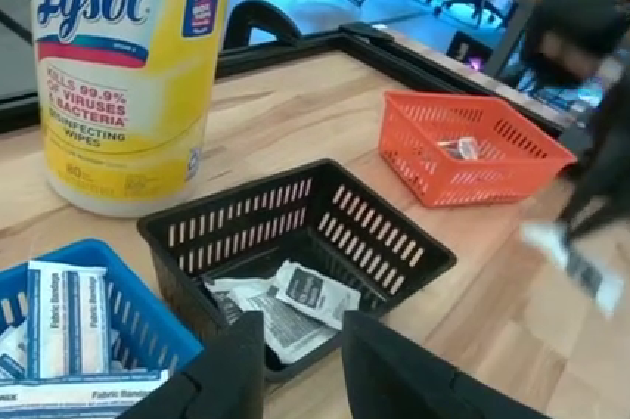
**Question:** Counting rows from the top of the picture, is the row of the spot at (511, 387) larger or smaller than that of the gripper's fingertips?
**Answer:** Larger.

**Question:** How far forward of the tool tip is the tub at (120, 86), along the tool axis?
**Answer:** 18.1 cm.

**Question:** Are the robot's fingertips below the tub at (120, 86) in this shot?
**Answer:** Yes.

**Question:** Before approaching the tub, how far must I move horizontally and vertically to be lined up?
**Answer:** Left 8.9 cm; up 5.2 cm.

